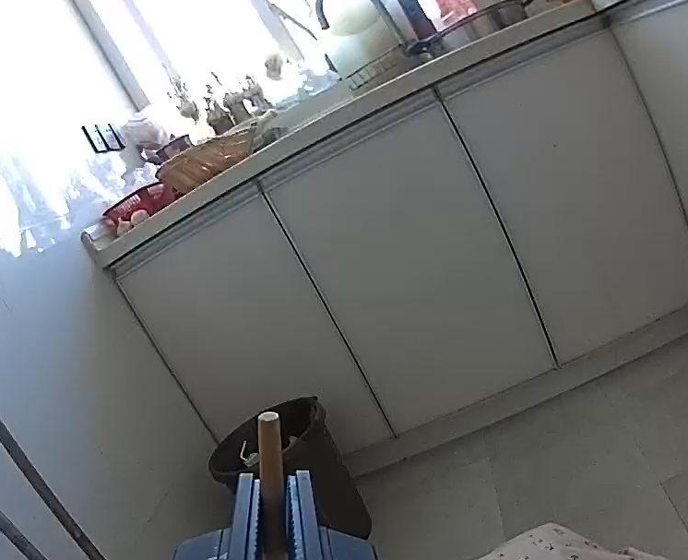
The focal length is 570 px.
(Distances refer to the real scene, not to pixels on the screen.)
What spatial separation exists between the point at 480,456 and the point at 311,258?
1.855 ft

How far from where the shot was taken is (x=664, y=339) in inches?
45.69

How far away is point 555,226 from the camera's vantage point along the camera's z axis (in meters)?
1.110

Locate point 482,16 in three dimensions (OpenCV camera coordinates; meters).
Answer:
(0.324, -0.601, 1.168)

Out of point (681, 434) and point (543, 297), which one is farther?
point (543, 297)

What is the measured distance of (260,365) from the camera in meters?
1.244

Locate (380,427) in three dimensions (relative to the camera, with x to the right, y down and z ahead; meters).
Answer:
(0.086, 0.333, 1.266)

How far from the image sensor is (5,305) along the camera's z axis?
86.2 centimetres

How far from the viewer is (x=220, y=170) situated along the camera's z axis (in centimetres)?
124.0

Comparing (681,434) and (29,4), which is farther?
(29,4)

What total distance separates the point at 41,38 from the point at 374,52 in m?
0.947

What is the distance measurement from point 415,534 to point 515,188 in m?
0.714

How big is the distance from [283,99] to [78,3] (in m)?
0.838

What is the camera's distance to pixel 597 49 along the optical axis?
1.004m

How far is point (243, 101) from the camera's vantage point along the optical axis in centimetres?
168.0

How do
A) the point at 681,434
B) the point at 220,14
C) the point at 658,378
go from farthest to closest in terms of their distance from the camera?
the point at 220,14 > the point at 658,378 > the point at 681,434

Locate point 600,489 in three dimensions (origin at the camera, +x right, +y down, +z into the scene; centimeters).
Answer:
(47.5, 35.9, 90.5)

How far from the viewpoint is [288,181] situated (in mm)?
1133

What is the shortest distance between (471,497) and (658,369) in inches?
20.28

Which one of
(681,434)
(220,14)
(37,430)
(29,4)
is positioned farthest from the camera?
(220,14)

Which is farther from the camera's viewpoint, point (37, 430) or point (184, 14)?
point (184, 14)

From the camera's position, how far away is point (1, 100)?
3.552ft

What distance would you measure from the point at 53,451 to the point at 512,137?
1.017 meters
